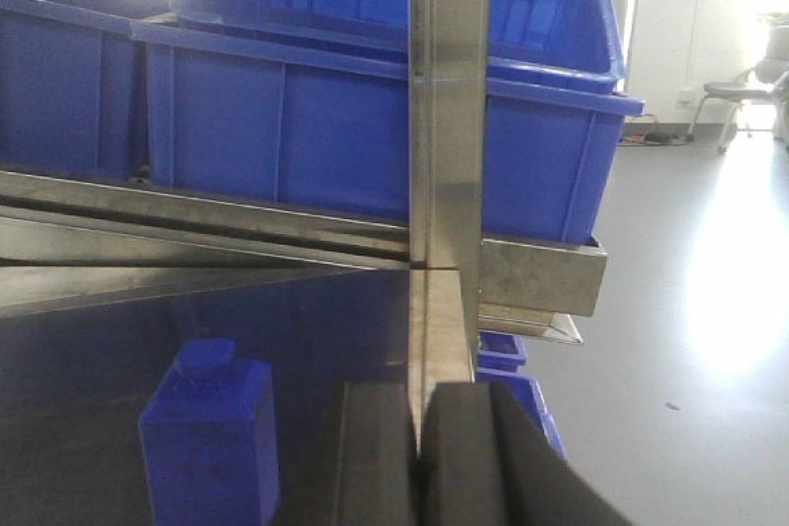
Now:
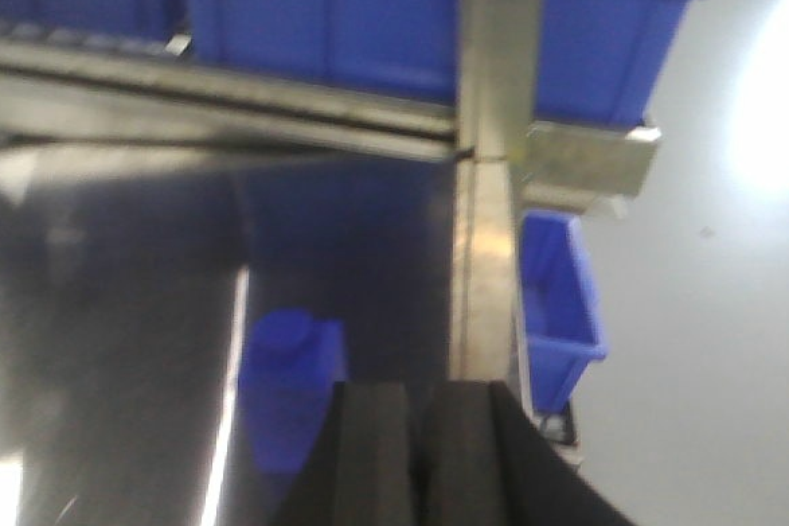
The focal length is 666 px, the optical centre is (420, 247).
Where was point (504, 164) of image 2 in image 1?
[456, 272]
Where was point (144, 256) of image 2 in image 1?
[68, 353]
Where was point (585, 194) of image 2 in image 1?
[539, 315]
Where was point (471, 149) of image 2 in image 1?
[423, 260]
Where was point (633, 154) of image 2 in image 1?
[585, 268]
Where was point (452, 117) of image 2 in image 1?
[406, 231]
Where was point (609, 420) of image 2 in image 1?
out of view
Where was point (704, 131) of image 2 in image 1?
[661, 307]
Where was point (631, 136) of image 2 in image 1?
[582, 249]
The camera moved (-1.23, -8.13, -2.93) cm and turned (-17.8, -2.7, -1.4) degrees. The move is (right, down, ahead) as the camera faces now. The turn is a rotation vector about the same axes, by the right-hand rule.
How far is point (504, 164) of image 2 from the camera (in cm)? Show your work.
In image 1: (456, 272)
Lens distortion: small
Corrected for the turn = (456, 272) rotated by (17.8, 2.7, 1.4) degrees = (492, 61)
Shift in y = 61 − 164 = -103 px
Pixels from centre = 61 − 247 = -186 px
Depth = (focal length × move down − pixels from centre × move ahead) / shift = (666 × (-8.13) − (-186) × (-2.93)) / (-103) = (-5414.58 − 544.98) / (-103) = -5959.56 / (-103) = 57.9 cm
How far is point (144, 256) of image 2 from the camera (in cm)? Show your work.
In image 1: (68, 353)
Lens distortion: small
Corrected for the turn = (68, 353) rotated by (17.8, 2.7, 1.4) degrees = (107, 136)
Shift in y = 136 − 256 = -120 px
Pixels from centre = 136 − 247 = -111 px
Depth = (focal length × move down − pixels from centre × move ahead) / shift = (666 × (-8.13) − (-111) × (-2.93)) / (-120) = (-5414.58 − 325.23) / (-120) = -5739.81 / (-120) = 47.8 cm
